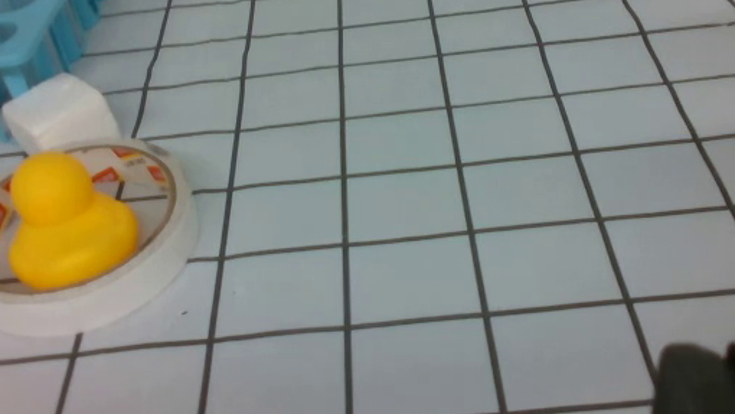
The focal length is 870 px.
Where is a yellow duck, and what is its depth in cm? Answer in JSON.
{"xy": [75, 232], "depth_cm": 29.7}
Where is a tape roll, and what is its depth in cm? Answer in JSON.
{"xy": [149, 175], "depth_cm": 33.7}
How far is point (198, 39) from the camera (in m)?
0.420
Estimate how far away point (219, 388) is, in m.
0.271
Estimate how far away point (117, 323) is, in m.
0.292
